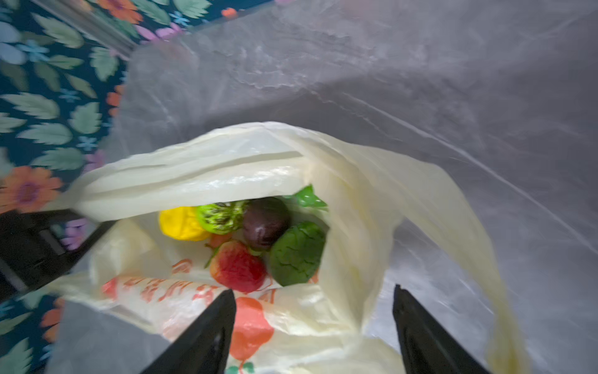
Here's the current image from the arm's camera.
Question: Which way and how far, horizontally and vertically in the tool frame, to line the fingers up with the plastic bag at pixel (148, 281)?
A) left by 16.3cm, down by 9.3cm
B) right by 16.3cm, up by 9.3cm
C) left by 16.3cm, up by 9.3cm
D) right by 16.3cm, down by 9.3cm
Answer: A

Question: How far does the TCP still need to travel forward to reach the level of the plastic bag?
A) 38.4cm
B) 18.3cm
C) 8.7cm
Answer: C

